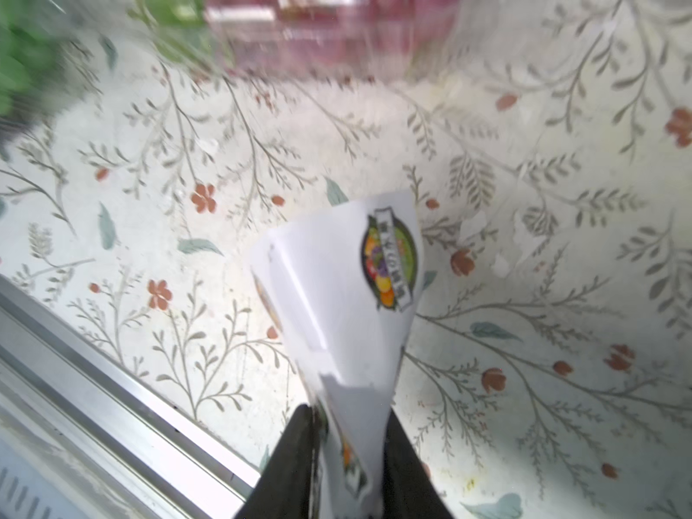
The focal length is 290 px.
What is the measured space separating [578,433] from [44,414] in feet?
1.05

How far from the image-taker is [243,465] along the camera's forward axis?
6.72 inches

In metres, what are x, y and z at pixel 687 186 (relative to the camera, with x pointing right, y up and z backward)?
(0.156, 0.031, -0.131)

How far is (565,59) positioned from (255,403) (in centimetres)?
23.6

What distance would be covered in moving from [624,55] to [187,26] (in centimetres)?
21.2

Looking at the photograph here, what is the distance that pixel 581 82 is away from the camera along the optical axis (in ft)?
0.46

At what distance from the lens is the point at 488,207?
0.15 meters

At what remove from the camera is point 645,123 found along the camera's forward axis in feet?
0.44

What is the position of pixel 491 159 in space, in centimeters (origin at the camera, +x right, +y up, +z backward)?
(7.4, 4.8, -14.7)

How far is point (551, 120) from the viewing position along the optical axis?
142 mm

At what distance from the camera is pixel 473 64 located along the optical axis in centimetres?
15.0

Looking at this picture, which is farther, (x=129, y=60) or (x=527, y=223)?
(x=129, y=60)

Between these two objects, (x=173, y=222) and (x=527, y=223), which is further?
(x=173, y=222)

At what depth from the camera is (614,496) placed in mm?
135

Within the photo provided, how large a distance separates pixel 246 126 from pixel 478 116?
0.428 ft

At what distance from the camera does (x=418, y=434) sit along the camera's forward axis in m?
0.15

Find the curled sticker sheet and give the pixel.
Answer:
(339, 293)
